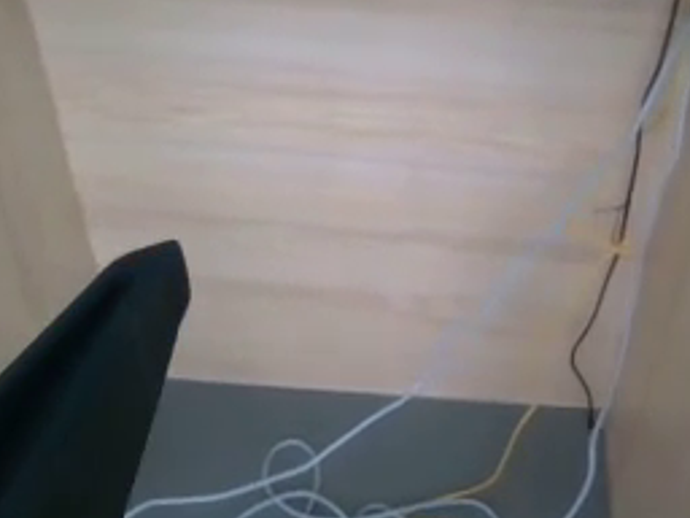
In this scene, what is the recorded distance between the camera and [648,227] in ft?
3.698

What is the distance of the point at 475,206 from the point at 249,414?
50.3 centimetres

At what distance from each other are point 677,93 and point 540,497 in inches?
23.91

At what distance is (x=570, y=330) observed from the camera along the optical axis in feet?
4.223

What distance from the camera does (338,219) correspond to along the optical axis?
4.013ft

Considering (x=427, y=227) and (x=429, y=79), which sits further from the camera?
(x=427, y=227)

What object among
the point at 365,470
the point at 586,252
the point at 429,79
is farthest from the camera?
the point at 365,470

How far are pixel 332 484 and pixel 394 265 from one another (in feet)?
1.103

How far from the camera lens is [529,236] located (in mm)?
1188

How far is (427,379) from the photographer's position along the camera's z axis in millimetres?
1398

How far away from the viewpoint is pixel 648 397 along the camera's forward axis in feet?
3.559

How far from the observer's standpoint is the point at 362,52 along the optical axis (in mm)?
1059

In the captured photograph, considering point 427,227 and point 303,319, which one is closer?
point 427,227

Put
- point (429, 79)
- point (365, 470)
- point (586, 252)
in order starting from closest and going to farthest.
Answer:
point (429, 79) < point (586, 252) < point (365, 470)

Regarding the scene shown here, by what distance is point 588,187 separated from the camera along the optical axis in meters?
1.123

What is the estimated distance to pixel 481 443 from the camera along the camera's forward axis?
4.381ft

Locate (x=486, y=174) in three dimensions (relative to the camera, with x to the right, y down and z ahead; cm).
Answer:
(18.5, -10.8, 113.5)

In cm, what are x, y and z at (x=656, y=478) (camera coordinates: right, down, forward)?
(37.2, 26.1, 101.4)

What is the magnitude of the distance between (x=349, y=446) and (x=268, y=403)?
0.152 metres

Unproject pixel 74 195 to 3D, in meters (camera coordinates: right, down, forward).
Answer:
(-0.345, -0.081, 1.238)

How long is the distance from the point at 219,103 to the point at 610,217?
0.514 metres

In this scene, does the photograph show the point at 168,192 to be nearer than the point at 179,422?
Yes

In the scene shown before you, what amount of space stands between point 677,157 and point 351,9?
414mm
